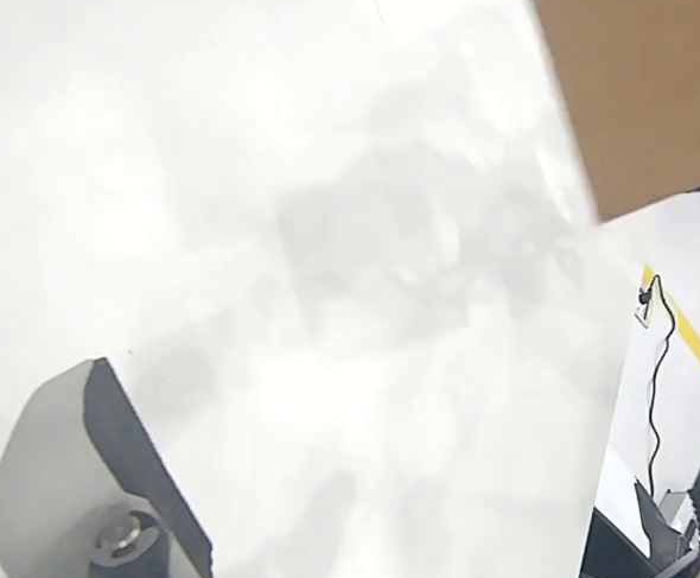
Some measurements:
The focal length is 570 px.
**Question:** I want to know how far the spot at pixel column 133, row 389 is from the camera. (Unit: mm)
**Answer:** 209 mm

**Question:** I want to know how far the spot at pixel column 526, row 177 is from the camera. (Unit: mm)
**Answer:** 413 mm

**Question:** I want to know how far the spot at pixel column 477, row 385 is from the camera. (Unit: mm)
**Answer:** 314 mm

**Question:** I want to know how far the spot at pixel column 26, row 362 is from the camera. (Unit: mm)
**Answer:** 194 mm

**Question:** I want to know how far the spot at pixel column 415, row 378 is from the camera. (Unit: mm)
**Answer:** 288 mm

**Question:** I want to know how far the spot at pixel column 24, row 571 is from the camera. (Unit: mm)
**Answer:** 82 mm

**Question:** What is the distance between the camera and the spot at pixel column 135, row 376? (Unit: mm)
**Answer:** 211 mm

